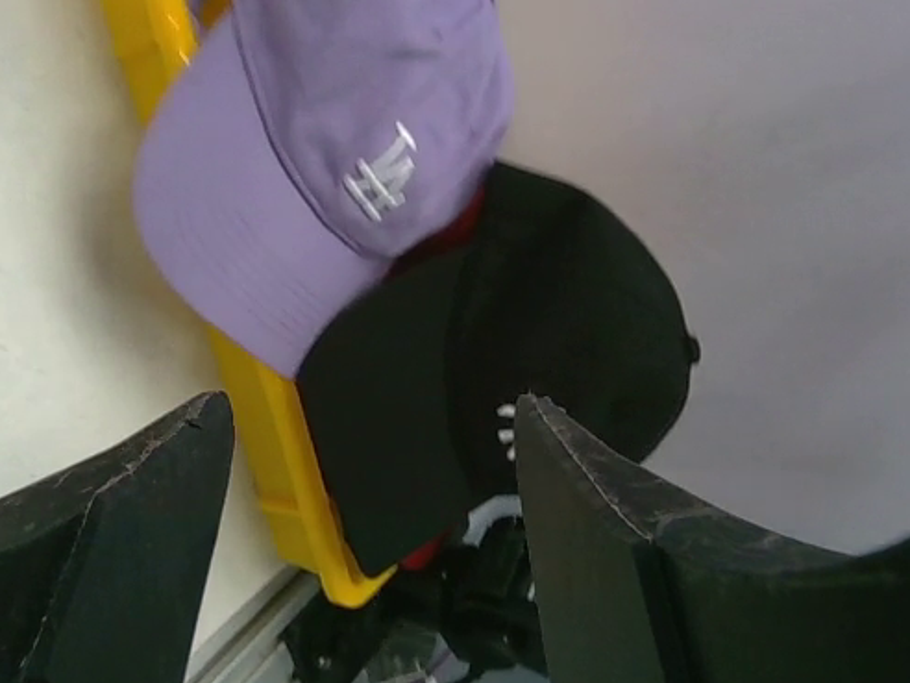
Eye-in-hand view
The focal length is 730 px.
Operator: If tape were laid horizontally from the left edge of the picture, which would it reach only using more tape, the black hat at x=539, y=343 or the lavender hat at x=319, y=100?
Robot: The black hat.
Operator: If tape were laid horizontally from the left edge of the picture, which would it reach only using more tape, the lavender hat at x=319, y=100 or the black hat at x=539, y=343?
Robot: The black hat.
